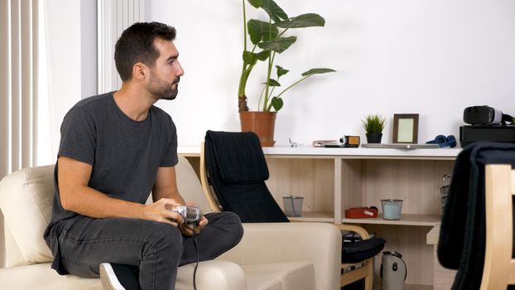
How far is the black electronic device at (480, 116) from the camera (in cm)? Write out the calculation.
Opposite edges: (463, 115), (502, 115)
Actual size ≈ 19.1 cm
Size in the image = 502 - 463 = 39 px
Focal length ≈ 760 px
Distance from the camera = focal length · actual size / size in the image = 760 · 19.1 / 39 = 372.2 cm
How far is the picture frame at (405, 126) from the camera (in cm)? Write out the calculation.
Opposite edges: (405, 113), (405, 143)
Actual size ≈ 15.8 cm
Size in the image = 143 - 113 = 30 px
Distance from the camera = focal length · actual size / size in the image = 760 · 15.8 / 30 = 400.3 cm
